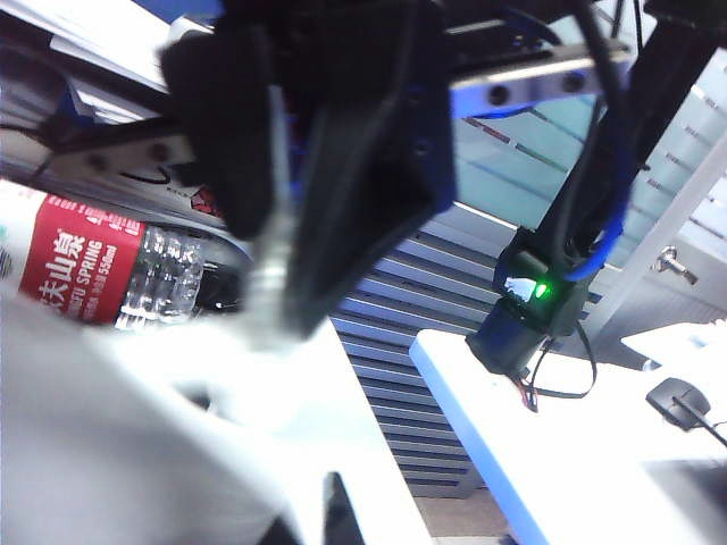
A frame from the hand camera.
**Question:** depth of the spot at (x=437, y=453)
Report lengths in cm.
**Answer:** 136.2 cm

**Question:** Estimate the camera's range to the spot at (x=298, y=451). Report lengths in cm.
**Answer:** 30.1 cm

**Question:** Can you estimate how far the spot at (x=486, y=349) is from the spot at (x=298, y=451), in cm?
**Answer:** 26.6 cm

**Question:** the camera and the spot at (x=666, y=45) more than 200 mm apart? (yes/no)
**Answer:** Yes

